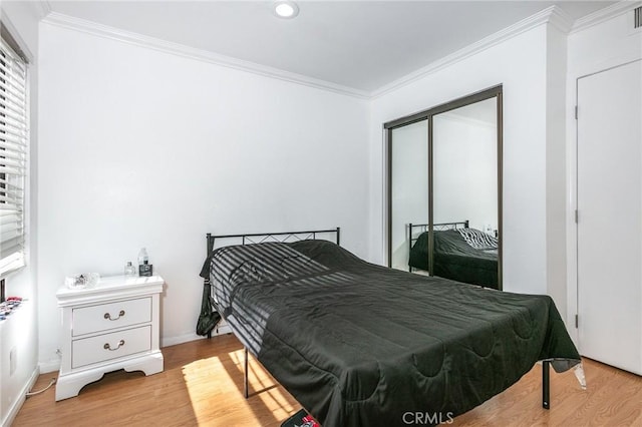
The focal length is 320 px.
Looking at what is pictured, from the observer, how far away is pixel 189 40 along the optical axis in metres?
2.74

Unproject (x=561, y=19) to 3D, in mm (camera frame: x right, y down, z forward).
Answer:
(1841, -1488, 2434)

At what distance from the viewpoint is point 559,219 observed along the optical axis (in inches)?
99.0

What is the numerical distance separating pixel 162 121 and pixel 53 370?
2101mm

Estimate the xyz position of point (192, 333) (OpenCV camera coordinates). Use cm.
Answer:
(-119, 111, 294)

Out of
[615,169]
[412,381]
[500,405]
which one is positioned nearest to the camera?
[412,381]

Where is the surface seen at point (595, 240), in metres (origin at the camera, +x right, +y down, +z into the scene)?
(2.13, 0.21, 2.46)

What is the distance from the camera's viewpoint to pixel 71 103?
2.44m

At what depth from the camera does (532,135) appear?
2.48 metres

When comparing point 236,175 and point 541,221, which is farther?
point 236,175

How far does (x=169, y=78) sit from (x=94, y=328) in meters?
2.09

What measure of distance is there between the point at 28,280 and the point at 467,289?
2975 mm

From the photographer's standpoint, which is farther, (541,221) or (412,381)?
(541,221)

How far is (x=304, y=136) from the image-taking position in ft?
11.7

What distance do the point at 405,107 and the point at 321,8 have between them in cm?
165

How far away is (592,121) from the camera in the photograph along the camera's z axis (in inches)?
97.6

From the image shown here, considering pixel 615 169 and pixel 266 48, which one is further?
pixel 266 48

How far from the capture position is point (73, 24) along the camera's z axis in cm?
242

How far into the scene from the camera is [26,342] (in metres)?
2.07

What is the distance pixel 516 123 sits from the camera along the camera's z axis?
8.48 ft

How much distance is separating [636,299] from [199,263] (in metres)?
3.46

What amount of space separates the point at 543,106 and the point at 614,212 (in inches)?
37.5

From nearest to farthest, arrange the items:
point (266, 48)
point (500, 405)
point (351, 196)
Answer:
point (500, 405) → point (266, 48) → point (351, 196)
